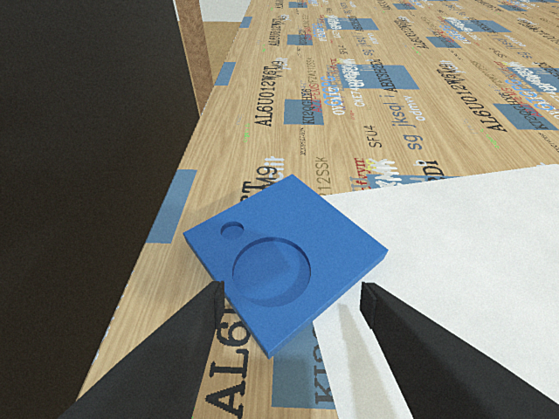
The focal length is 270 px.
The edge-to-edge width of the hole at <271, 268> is 0.048 metres.
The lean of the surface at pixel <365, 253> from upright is 90 deg.
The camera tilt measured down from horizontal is 48 deg.
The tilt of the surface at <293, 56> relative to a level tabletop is 0 deg.
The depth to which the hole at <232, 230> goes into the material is 0.005 metres.
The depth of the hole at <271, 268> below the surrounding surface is 0.005 metres.
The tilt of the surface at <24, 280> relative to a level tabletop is 90 deg.
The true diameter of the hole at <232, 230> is 0.016 metres.
